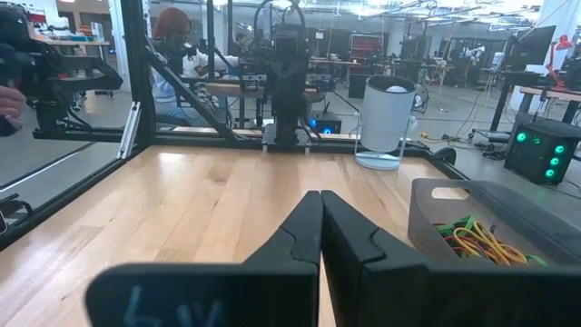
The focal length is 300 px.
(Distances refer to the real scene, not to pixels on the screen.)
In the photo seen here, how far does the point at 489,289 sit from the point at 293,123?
2.374 ft

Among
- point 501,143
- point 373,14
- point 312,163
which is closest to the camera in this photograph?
point 312,163

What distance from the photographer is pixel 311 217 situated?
0.083 metres

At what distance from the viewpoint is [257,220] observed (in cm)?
45.1

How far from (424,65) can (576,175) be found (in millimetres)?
2060

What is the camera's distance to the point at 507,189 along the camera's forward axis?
41.2 cm

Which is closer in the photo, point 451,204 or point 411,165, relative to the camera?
point 451,204

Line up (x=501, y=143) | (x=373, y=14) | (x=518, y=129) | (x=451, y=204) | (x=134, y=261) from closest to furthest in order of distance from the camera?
(x=134, y=261) < (x=451, y=204) < (x=518, y=129) < (x=501, y=143) < (x=373, y=14)

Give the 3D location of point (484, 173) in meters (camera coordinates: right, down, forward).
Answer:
(1.932, 0.115, 2.890)

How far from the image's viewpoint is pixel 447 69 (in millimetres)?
3968

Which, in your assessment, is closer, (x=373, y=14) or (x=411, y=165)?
(x=411, y=165)

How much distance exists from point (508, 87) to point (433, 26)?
4.087 feet

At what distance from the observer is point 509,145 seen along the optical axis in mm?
3101

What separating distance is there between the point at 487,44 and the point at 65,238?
4.825 m

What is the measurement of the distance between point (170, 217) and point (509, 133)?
13.788 ft

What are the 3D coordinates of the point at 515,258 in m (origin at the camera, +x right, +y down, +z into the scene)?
(0.265, 0.113, 0.342)

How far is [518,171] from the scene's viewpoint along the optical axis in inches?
118.11

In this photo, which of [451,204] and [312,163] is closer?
[451,204]

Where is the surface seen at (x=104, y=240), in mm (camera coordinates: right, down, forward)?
(-242, 102, 384)

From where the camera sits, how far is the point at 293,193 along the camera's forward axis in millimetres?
544

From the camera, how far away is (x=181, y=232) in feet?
1.349

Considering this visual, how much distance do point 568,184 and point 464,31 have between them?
2.212 m

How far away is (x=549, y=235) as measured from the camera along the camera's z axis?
35.9 centimetres
